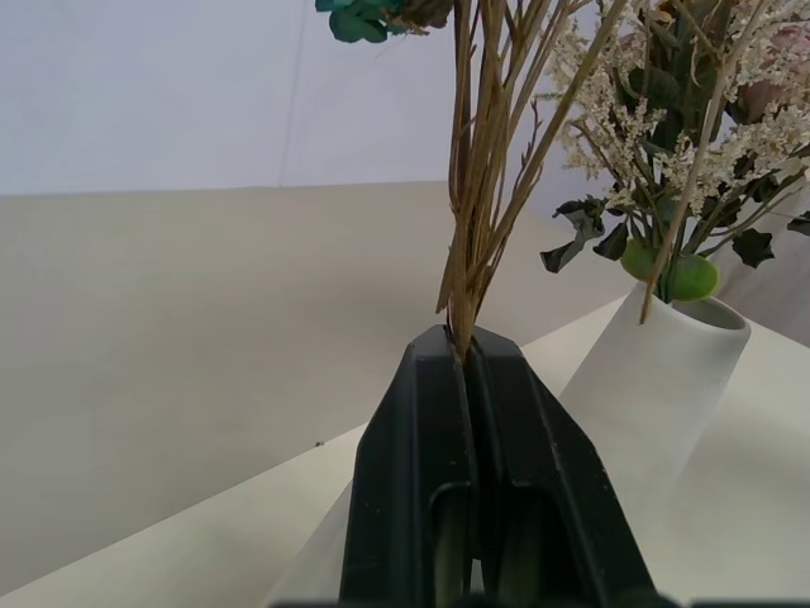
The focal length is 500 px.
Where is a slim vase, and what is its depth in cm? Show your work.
Location: (642, 395)
Endpoints: (581, 366), (701, 430)
Size in the image = √((701 − 581)² + (430 − 366)²) = 136 px
Physical size ≈ 6.6 cm
Depth = focal length × physical size ÷ size in the image = 500 × 6.6 ÷ 136 = 24.3 cm
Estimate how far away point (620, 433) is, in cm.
24.9
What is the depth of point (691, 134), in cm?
18.7
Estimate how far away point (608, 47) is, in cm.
18.8
